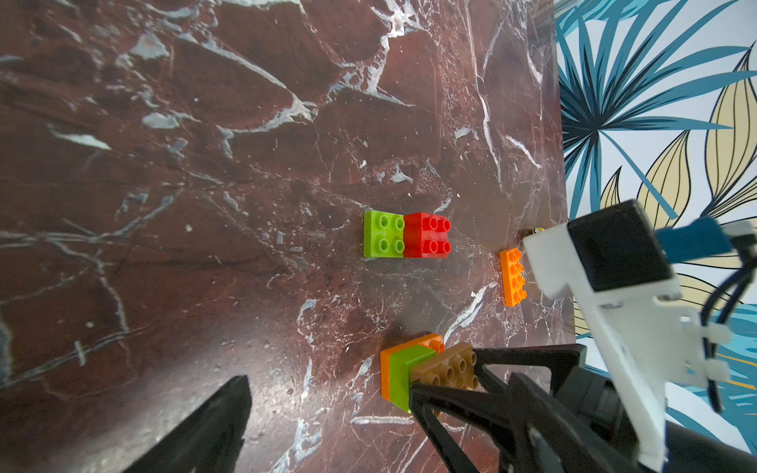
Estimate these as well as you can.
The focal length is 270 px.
Along the tool's pointing axis, how far past the tip is the lime green square brick at (x=382, y=240)? Reply in plain English.

Close to 109 mm.

Is the orange oblong brick at (x=511, y=257) still farther away than 88 mm along the line the tool tip is pointing?

Yes.

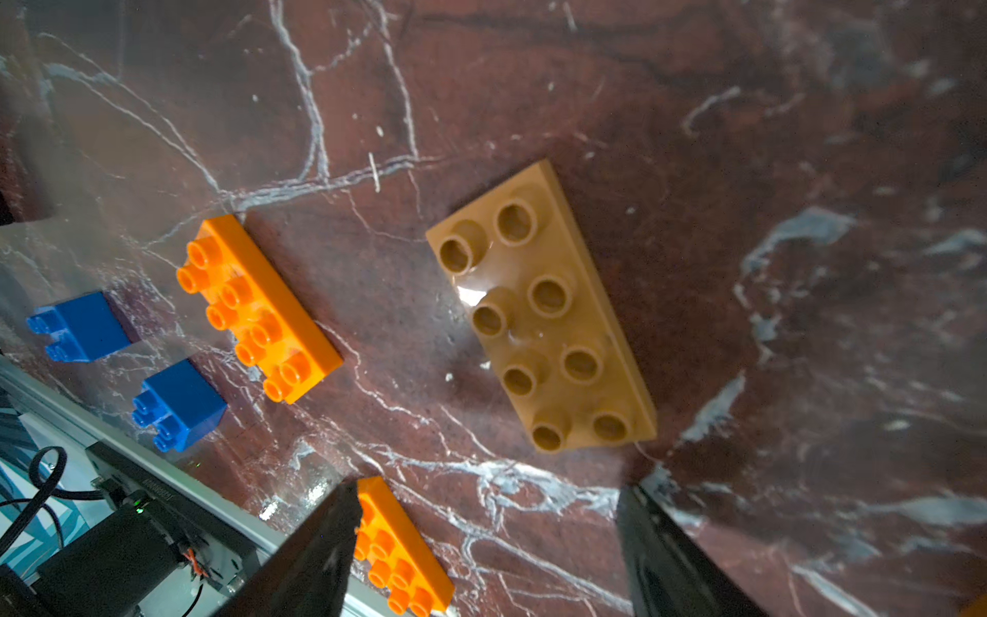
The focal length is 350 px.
Along the tool's pointing axis, how far past the tip is the orange oblong brick at (x=406, y=568)? Reply in plain English.

Close to 24 mm.

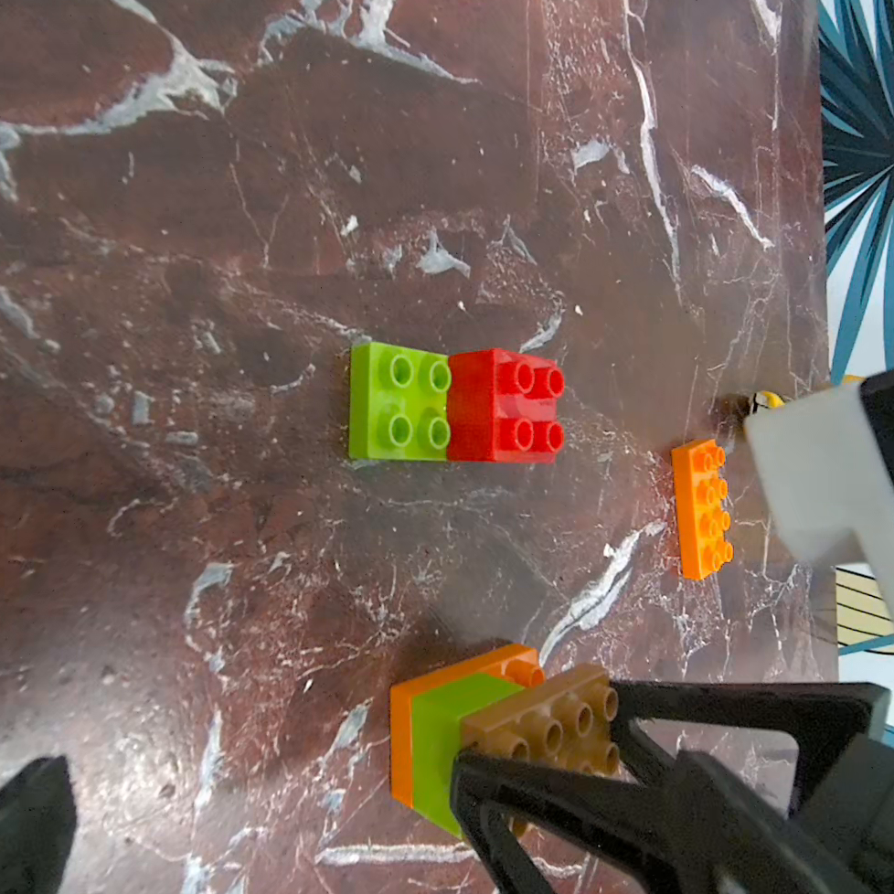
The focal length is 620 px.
Along the tool's pointing axis, how far past the tip is the orange oblong brick at (x=702, y=489)? Reply in plain English.

Close to 206 mm.

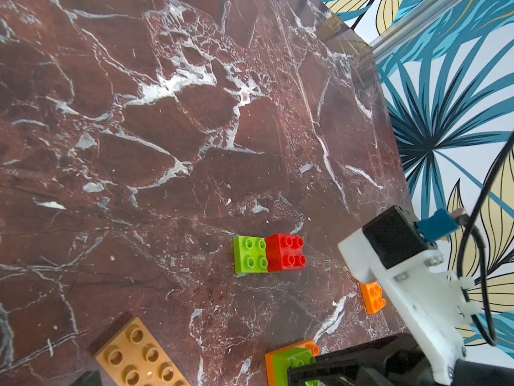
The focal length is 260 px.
Along the tool's pointing axis, how far past the tip is the lime green square brick at (x=251, y=261)? Reply in plain English.

Close to 141 mm.

